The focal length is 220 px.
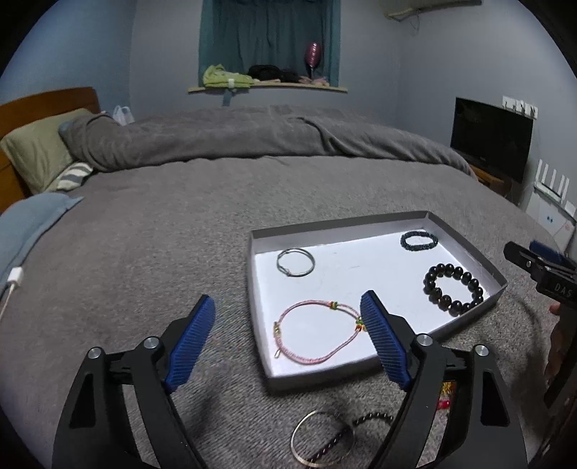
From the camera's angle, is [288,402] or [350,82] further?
[350,82]

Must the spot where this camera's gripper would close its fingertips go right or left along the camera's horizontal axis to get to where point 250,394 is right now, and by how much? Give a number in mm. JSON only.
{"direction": "left", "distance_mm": 29}

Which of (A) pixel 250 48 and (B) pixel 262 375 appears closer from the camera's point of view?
(B) pixel 262 375

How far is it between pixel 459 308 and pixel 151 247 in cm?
41.4

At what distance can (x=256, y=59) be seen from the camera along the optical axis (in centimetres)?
204.3

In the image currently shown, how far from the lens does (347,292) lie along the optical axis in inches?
9.14

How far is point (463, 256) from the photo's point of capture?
0.251m

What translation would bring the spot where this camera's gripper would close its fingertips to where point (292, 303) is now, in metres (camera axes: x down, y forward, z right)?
(0.032, 0.090, 0.004)

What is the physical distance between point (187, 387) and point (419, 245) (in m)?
0.332

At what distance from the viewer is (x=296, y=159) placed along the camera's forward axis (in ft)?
2.143

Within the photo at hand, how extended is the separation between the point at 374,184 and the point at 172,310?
1.635 feet

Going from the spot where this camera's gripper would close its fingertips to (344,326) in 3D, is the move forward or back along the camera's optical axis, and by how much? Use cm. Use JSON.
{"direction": "forward", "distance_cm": 6.4}

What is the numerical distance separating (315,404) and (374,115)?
269.8 centimetres

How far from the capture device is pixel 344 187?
1.584 ft

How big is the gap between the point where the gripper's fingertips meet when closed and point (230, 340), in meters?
0.094

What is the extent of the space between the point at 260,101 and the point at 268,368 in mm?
2303

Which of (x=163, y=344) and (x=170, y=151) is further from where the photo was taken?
(x=170, y=151)

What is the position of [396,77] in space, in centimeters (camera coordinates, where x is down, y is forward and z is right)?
(-187.1, 185.7, 125.9)

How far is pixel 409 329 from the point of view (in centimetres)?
7.9

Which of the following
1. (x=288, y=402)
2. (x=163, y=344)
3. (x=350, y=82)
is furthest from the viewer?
(x=350, y=82)

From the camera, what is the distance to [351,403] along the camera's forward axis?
0.129 meters

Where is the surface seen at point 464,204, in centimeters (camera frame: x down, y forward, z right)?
(-8.8, 43.8, 45.7)

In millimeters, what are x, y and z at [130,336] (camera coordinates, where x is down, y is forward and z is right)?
(100, 169, -162)

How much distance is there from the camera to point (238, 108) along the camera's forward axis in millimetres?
1082

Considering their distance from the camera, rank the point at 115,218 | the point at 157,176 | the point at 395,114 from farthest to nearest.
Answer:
the point at 395,114, the point at 157,176, the point at 115,218

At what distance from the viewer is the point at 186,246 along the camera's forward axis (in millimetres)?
296

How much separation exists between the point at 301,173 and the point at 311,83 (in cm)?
215.6
